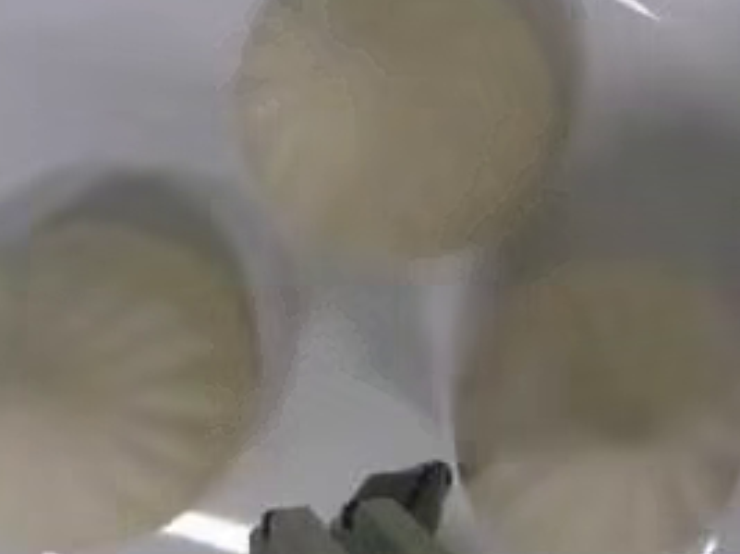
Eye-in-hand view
<question>Can you tell me which is farther away, point (x=4, y=511) or point (x=167, y=98)?</question>
<answer>Point (x=167, y=98).</answer>
<question>What's the depth to point (x=641, y=9), in mm?</question>
<answer>237 mm.</answer>
<question>How far back from the lens is point (x=697, y=186), in mm?</question>
<answer>240 mm.</answer>
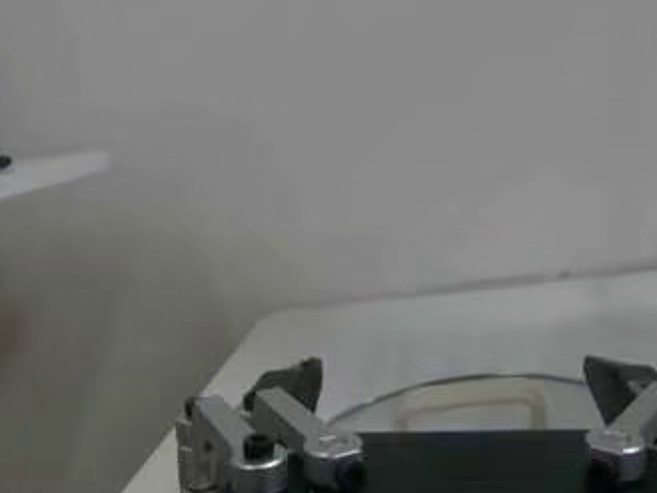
<question>Can you tell me which is farther away, point (x=128, y=444) or point (x=168, y=148)?</question>
<answer>Point (x=128, y=444).</answer>
<question>What's the depth to point (x=144, y=302), in mm?</question>
<answer>811 mm.</answer>
<question>How far back from the lens is point (x=548, y=68), in mm?</question>
<answer>642 mm.</answer>
